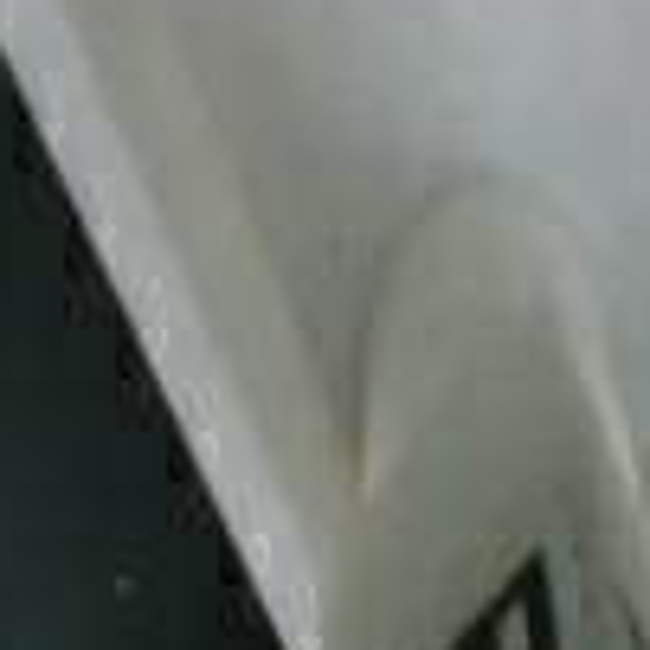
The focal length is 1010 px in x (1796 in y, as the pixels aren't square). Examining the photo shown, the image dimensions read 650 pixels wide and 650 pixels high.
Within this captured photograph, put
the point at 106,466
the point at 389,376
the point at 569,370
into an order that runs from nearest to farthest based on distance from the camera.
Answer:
the point at 569,370 < the point at 389,376 < the point at 106,466

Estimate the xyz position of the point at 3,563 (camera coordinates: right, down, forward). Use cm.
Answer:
(-4.4, 1.9, 15.0)

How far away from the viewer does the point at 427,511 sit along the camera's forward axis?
3.89 inches

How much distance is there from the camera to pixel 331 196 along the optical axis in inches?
5.21

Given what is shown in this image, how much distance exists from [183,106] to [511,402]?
4.6 centimetres

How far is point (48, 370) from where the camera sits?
14.3 centimetres

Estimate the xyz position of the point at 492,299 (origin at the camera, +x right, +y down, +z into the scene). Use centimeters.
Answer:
(1.9, -0.2, 11.3)

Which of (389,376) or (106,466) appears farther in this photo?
(106,466)

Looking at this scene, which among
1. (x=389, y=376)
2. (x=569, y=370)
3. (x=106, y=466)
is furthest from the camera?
(x=106, y=466)

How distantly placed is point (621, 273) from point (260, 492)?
0.173 ft

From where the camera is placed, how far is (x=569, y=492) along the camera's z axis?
0.282 feet

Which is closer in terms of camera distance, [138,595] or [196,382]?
[196,382]

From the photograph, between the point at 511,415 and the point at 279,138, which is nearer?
the point at 511,415

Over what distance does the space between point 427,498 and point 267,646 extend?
5.8cm

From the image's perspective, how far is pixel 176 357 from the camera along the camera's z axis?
0.357 feet

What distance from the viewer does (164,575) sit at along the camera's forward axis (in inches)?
5.88

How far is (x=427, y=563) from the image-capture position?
0.309 feet

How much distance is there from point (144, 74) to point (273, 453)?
0.027 meters

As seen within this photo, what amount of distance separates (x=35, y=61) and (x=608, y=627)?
0.062 meters

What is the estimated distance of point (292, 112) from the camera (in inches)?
5.12

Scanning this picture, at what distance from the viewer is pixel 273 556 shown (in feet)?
0.374

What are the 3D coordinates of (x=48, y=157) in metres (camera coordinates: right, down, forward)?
(-0.034, -0.012, 0.136)

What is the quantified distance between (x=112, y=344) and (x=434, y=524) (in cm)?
5.9
